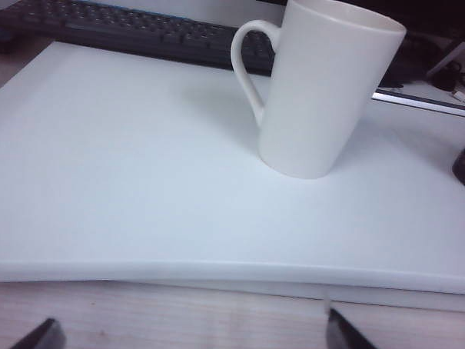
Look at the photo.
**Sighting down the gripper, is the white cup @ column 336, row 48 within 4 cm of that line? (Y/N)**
N

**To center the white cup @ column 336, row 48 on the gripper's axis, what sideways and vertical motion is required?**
The gripper should go 7.8 cm to the right and 4.7 cm up.

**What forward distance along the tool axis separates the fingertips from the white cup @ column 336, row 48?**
Roughly 17.5 cm ahead of the tips.

